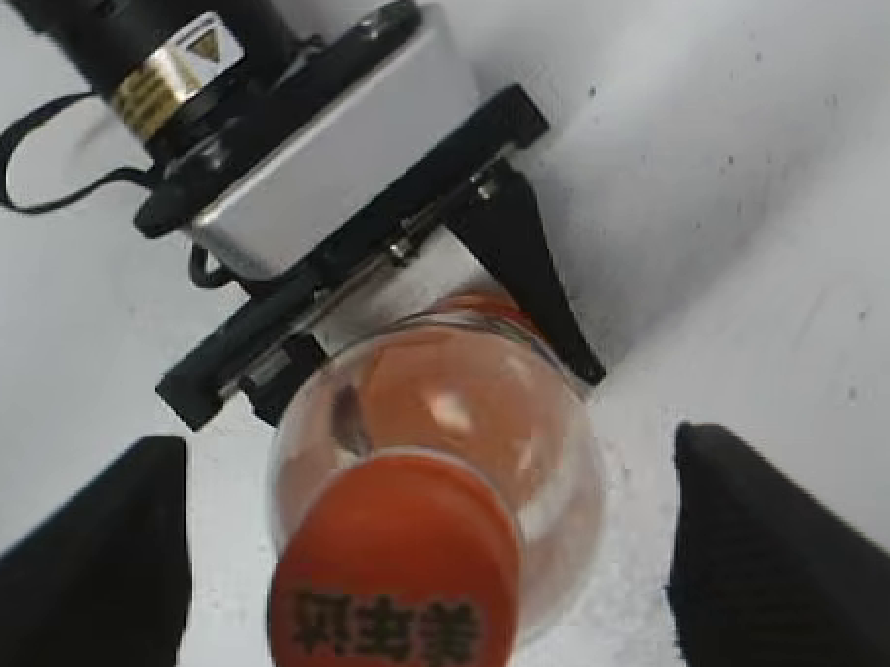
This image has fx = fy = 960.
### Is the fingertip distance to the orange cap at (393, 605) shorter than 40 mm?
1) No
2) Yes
2

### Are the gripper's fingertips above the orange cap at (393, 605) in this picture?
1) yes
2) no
1

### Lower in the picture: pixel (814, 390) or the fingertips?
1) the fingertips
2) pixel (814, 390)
1

